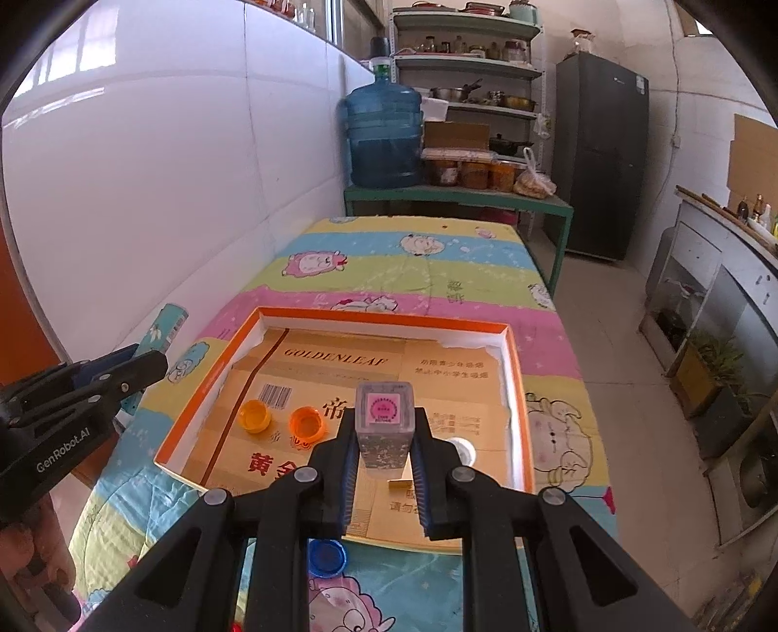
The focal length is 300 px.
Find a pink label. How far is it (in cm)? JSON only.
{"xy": [382, 404], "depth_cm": 10.3}
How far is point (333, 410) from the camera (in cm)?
26.0
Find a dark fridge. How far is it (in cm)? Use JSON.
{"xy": [601, 130], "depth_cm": 112.4}
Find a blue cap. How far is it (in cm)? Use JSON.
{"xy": [325, 553], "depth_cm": 16.5}
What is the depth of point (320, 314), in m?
0.339
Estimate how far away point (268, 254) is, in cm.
54.8
